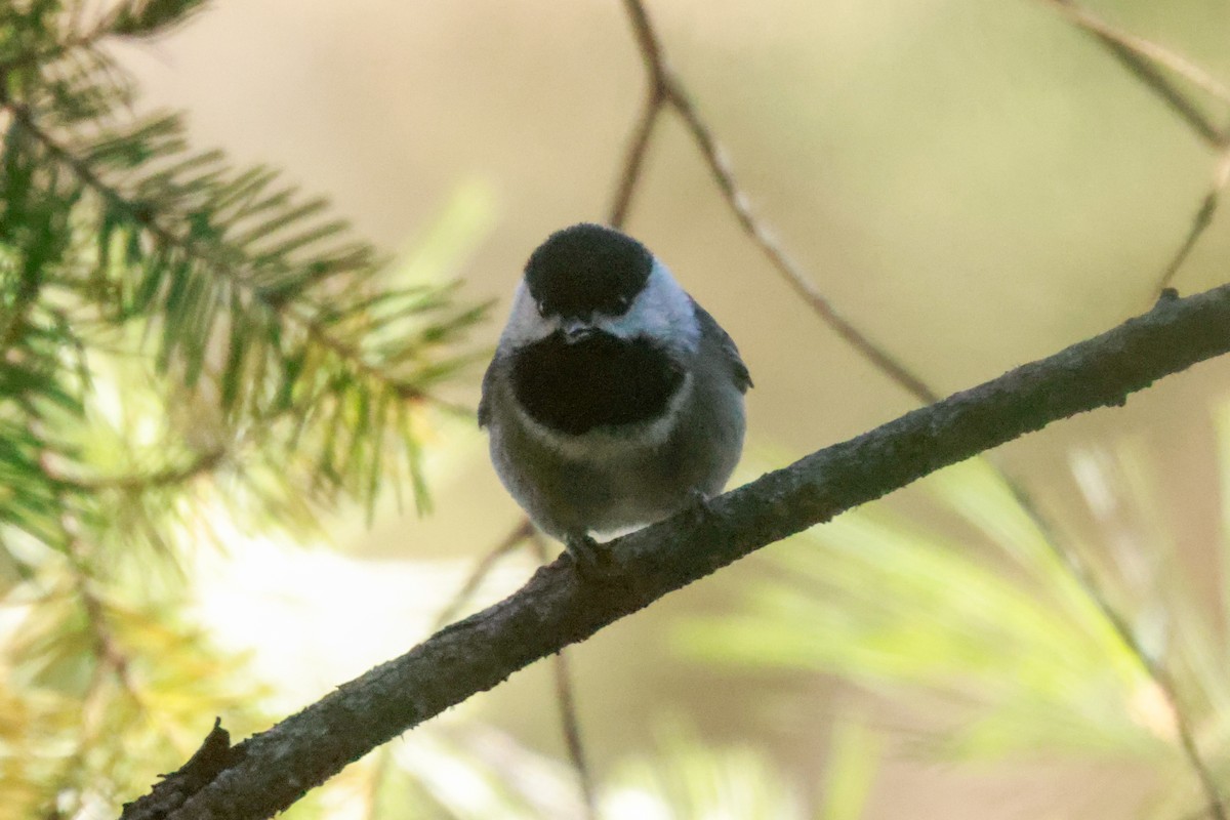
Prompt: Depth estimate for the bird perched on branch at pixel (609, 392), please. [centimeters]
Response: It's 40.0 centimeters away.

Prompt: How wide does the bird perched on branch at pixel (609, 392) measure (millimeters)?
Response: Maybe 60 millimeters.

